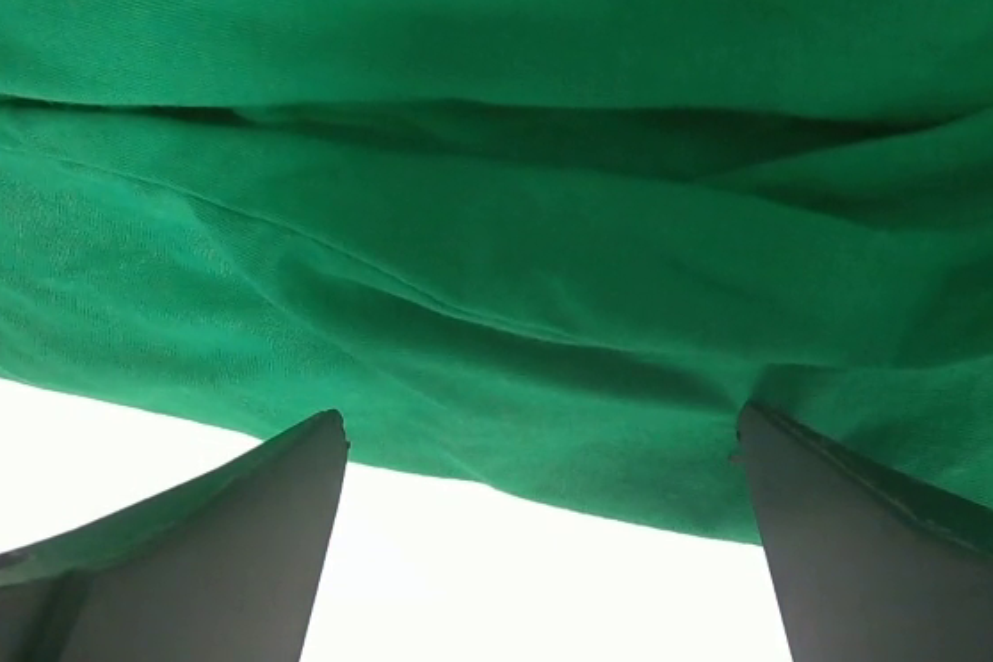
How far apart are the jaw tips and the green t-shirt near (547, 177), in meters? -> Around 0.051 meters to the green t-shirt near (547, 177).
